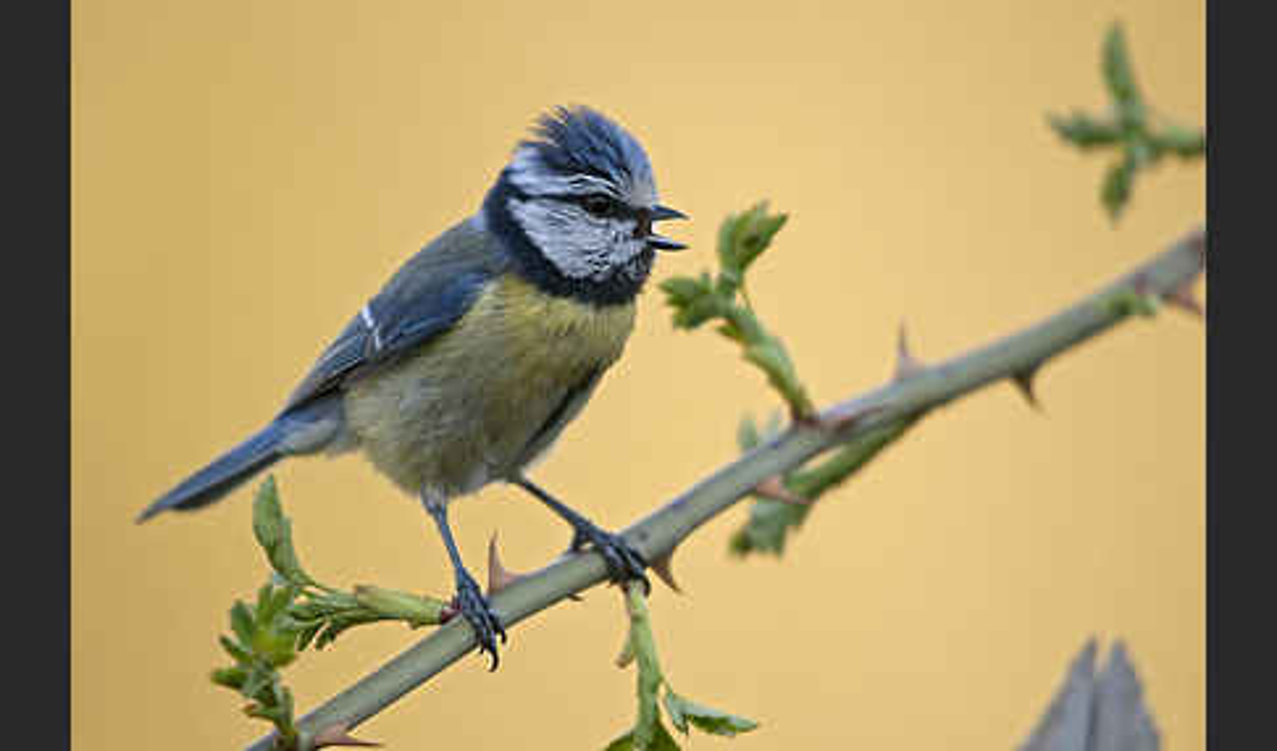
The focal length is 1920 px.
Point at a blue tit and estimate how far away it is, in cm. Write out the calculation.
Pixel: (482, 345)
Opposite edges: (145, 518), (645, 156)
Apparent size = √((645 − 145)² + (518 − 156)²) = 617 px
Physical size ≈ 10.3 cm
Distance from the camera = focal length × physical size ÷ apparent size = 1920 × 10.3 ÷ 617 = 32.1 cm
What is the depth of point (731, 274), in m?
0.229
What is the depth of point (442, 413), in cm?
32.1
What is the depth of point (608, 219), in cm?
30.1
